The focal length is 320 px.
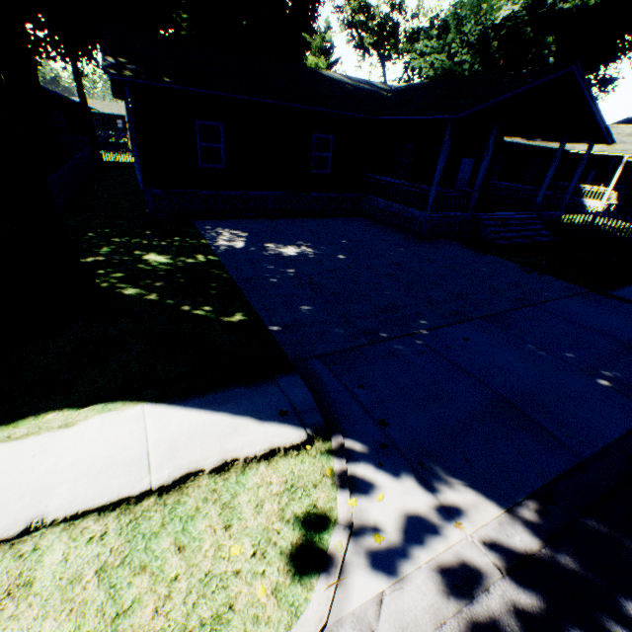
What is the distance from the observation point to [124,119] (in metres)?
68.6

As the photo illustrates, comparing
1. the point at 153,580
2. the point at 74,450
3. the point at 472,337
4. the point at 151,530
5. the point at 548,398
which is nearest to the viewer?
the point at 153,580

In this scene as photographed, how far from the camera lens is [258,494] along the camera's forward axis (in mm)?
3176

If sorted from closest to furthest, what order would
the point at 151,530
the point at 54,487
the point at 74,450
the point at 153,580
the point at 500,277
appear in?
the point at 153,580 → the point at 151,530 → the point at 54,487 → the point at 74,450 → the point at 500,277

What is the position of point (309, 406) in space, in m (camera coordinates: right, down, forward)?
(-0.09, 1.23, 4.29)

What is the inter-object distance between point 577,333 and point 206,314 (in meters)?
8.03

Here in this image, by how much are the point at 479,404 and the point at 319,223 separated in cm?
1138

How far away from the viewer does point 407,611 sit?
254 centimetres

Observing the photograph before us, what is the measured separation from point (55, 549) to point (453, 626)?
10.8ft

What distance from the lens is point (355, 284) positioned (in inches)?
332

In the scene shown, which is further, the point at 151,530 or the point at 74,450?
the point at 74,450

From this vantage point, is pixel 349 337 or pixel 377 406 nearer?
pixel 377 406

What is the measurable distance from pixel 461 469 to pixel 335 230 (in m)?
11.2

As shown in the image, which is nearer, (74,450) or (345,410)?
(74,450)

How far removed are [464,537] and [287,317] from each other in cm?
458

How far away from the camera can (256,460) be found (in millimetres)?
3502

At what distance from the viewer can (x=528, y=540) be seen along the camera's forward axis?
309 cm

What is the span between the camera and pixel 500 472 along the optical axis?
12.2 feet

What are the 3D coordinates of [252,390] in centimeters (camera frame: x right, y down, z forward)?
(-90, 105, 447)

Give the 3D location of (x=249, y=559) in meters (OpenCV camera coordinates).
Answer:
(-0.57, 2.07, 2.68)

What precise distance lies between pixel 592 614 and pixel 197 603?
323 cm

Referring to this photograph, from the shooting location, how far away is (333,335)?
6125mm

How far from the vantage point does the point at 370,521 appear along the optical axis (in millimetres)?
3115
